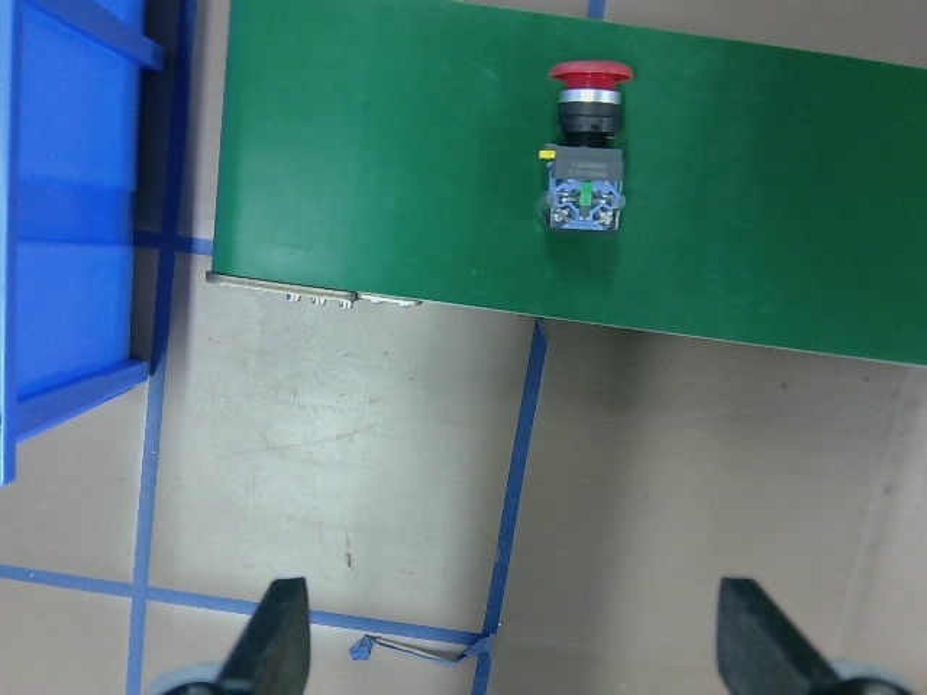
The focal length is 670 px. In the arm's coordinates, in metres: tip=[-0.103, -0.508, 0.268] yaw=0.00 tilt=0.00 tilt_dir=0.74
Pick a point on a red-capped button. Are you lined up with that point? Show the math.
Red-capped button: at (581, 73)
Spot straight below the gripper: (488, 392)
Error right in the image ≈ 0.046 m
Error up in the image ≈ 0.171 m
Image right, in the arm's axes = (cos(yaw), sin(yaw)) = (cos(0.00), sin(0.00)) = (1.000, 0.000)
Image up, in the arm's axes = (-sin(yaw), cos(yaw)) = (0.000, 1.000)
Move = error right × image right + error up × image up = 0.046 × (1.000, 0.000) + 0.171 × (0.000, 1.000) = (0.046, 0.171) m
Target = tip + move = (-0.103, -0.508) + (0.046, 0.171) = (-0.057, -0.337) m
Length of the move = √(0.046² + 0.171²) = 0.177 m
Lined up (within 0.02 m)? 0.177 ≥ 0.02, so no
